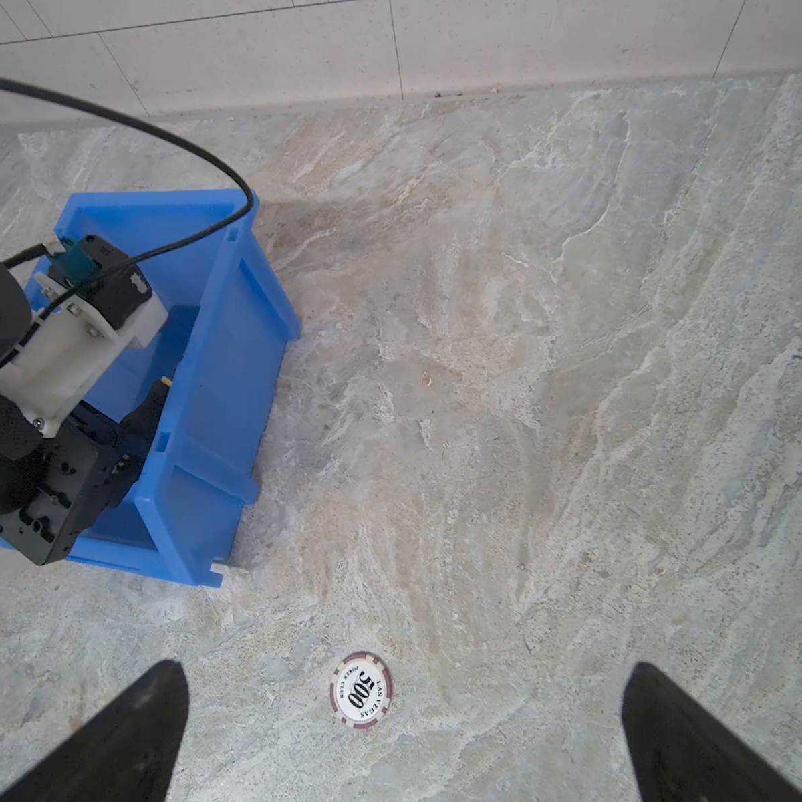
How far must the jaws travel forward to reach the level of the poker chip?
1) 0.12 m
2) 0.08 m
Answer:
1)
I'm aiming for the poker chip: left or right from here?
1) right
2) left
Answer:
2)
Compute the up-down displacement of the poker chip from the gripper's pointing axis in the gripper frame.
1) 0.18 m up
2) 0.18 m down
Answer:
2)
